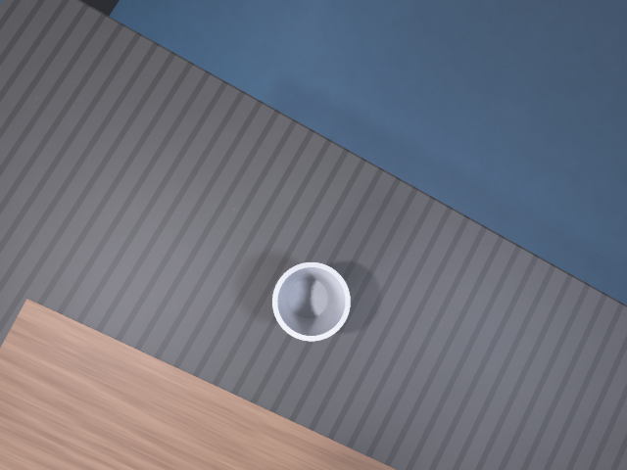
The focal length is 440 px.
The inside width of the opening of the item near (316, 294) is 0.042 metres.
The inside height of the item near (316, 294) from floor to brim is 0.043 metres.
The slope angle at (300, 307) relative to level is 1°.
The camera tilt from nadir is 7°.
